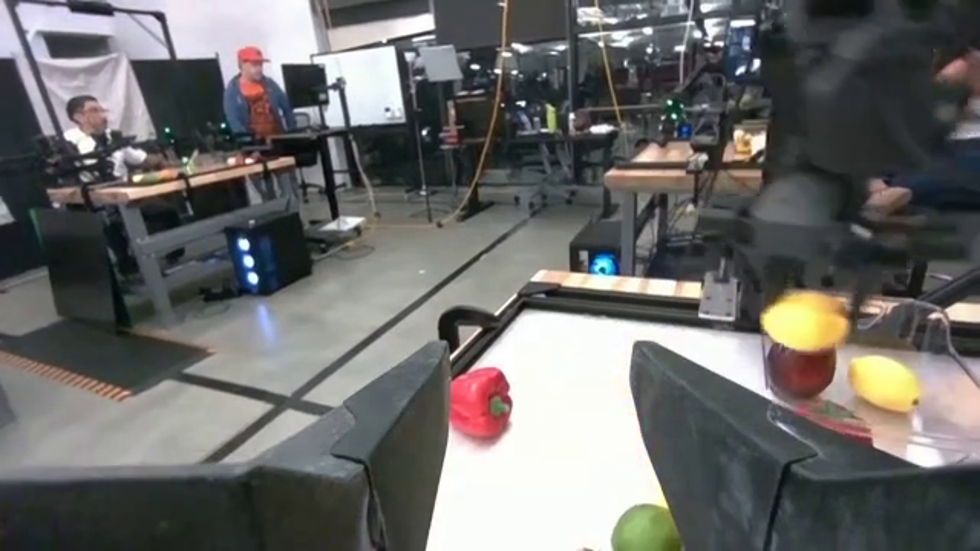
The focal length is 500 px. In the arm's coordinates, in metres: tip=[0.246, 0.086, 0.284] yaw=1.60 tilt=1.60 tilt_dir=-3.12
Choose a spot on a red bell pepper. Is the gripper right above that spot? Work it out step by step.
Red bell pepper: pixel (481, 404)
Spot straight below the gripper: below the picture
Gap right in the picture ≈ -0.039 m
Gap up in the picture ≈ 0.360 m
Picture right, in the arm's axes = (cos(yaw), sin(yaw)) = (cos(1.60), sin(1.60)) = (-0.029, 1.000)
Picture up, in the arm's axes = (-sin(yaw), cos(yaw)) = (-1.000, -0.029)
Move = gap right · picture right + gap up · picture up = -0.039 · (-0.029, 1.000) + 0.360 · (-1.000, -0.029) = (-0.359, -0.049) m
Target = tip + move = (0.246, 0.086) + (-0.359, -0.049) = (-0.113, 0.037) m
Distance to move = √((-0.359)² + (-0.049)²) = 0.362 m
Lined up (within 0.02 m)? 0.362 ≥ 0.02, so no
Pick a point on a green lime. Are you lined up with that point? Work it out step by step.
Green lime: pixel (640, 525)
Spot straight below the gripper: below the picture
Gap right in the picture ≈ 0.085 m
Gap up in the picture ≈ 0.197 m
Picture right, in the arm's axes = (cos(yaw), sin(yaw)) = (cos(1.60), sin(1.60)) = (-0.029, 1.000)
Picture up, in the arm's axes = (-sin(yaw), cos(yaw)) = (-1.000, -0.029)
Move = gap right · picture right + gap up · picture up = 0.085 · (-0.029, 1.000) + 0.197 · (-1.000, -0.029) = (-0.199, 0.079) m
Target = tip + move = (0.246, 0.086) + (-0.199, 0.079) = (0.047, 0.165) m
Distance to move = √((-0.199)² + 0.079²) = 0.214 m
Lined up (within 0.02 m)? 0.214 ≥ 0.02, so no
